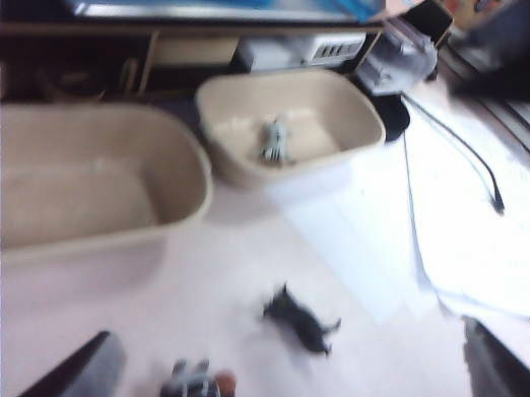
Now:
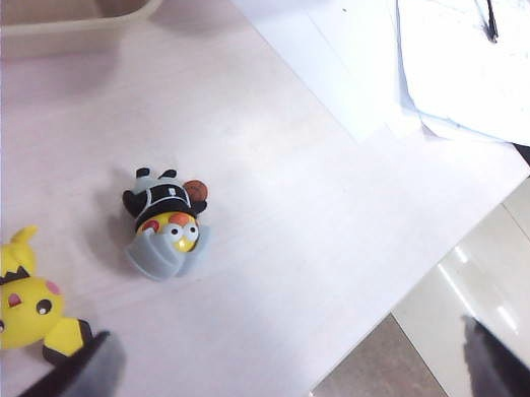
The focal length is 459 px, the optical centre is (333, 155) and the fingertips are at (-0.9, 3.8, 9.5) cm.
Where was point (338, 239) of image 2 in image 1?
out of view
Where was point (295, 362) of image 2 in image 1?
out of view
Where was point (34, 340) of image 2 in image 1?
out of view
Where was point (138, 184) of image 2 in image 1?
[175, 376]
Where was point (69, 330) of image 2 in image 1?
out of view
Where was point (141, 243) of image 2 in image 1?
out of view
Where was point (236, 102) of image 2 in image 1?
[266, 288]
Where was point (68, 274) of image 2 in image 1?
out of view
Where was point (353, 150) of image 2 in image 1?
[374, 332]
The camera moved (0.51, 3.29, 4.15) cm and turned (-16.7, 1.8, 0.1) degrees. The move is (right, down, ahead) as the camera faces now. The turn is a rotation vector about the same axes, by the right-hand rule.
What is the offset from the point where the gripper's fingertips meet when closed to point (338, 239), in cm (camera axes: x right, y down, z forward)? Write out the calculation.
Match in image 1: out of view, so can't triangulate
Estimated depth ≈ 31.0 cm
Right of the camera = (x - centre x) · depth / focal length = (338 - 333) · 31.0 / 459 = 0.3 cm
Down from the camera = (y - centre y) · depth / focal length = (239 - 155) · 31.0 / 459 = 5.7 cm
From the fingertips = (right, down, depth) - fingertips = (0.3, 5.7, 31.0) - (-0.9, 3.8, 9.5) = (1.2, 1.9, 21.5) cm
Between the fingers? no
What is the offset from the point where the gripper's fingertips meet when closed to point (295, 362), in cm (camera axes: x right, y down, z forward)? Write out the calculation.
Match in image 1: out of view, so can't triangulate
Estimated depth ≈ 26.3 cm
Right of the camera = (x - centre x) · depth / focal length = (295 - 333) · 26.3 / 459 = -2.2 cm
Down from the camera = (y - centre y) · depth / focal length = (362 - 155) · 26.3 / 459 = 11.9 cm
From the fingertips = (right, down, depth) - fingertips = (-2.2, 11.9, 26.3) - (-0.9, 3.8, 9.5) = (-1.3, 8.1, 16.8) cm
Between the fingers? no
